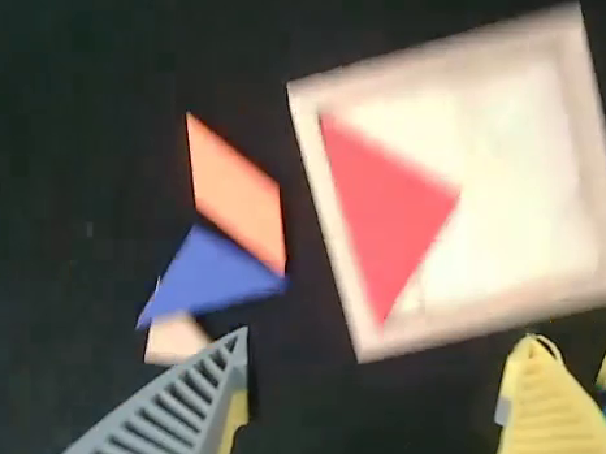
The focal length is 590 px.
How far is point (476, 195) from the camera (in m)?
0.26
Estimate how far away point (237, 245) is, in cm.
25.4
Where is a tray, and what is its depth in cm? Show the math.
Pixel: (593, 197)
Edge pixels: (431, 43), (499, 329)
Size in the image = sqrt((499 - 431)^2 + (329 - 43)^2) = 294 px
Actual size: about 12.7 cm
Distance from the camera = focal length * actual size / size in the image = 590 * 12.7 / 294 = 25.5 cm
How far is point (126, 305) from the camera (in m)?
0.26
